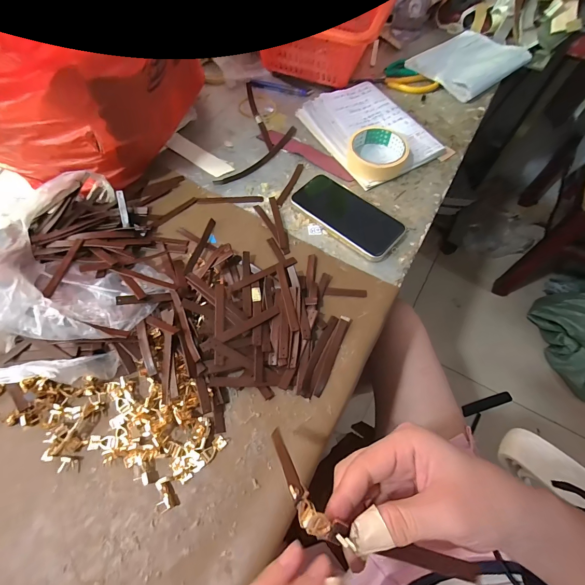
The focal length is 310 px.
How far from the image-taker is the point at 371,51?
0.665m

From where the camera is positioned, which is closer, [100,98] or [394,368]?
[100,98]

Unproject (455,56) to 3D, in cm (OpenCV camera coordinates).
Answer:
(32.3, -46.8, 62.5)

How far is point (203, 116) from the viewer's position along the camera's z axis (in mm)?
564

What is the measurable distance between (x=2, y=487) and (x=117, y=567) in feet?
0.451

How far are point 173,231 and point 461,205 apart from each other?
1228 millimetres

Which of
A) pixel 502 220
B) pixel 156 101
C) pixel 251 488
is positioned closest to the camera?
pixel 251 488

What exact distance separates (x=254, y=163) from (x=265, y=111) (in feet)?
0.459

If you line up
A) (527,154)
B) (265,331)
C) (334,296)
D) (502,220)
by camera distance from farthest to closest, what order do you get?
(502,220) > (527,154) > (334,296) > (265,331)

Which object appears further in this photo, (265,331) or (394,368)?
(394,368)

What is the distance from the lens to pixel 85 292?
13.69 inches

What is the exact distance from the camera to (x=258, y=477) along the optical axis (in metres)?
0.298

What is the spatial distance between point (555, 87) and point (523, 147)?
0.260 m

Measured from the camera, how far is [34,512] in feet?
0.938

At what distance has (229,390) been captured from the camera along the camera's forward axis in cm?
33.4

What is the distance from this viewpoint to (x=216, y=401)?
32.5 centimetres

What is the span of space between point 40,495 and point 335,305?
13.58 inches

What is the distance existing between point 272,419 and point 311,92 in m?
0.574

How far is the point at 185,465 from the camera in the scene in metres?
0.298

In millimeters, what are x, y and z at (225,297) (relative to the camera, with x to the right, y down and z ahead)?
(-76, 6, 356)

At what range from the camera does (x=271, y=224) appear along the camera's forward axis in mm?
433

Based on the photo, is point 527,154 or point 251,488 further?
point 527,154

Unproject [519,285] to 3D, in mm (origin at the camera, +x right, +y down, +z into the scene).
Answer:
(862, -27, 1195)
